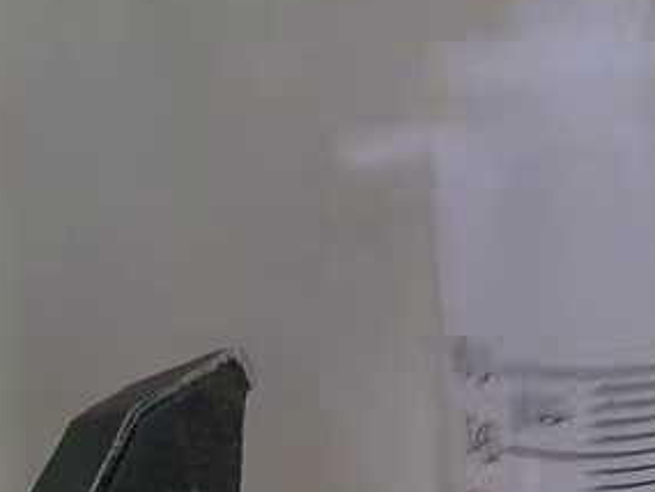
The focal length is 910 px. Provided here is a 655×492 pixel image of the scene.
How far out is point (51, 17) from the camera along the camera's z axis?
136mm

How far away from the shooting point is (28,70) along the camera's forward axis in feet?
0.452

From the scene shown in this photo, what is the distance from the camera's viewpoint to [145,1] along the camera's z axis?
0.131 m

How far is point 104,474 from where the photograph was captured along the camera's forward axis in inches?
2.90

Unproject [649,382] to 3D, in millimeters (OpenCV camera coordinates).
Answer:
(38, 16, 102)

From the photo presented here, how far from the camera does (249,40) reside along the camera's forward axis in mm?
125

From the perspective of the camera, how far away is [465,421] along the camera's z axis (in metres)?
0.111

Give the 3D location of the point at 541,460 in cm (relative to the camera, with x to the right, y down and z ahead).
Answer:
(2.5, 2.5, 10.3)

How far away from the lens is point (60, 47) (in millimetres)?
136

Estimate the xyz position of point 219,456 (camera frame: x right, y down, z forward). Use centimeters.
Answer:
(-1.0, 2.1, 9.0)

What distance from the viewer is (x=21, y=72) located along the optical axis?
0.454 ft

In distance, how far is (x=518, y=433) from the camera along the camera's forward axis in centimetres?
10.7
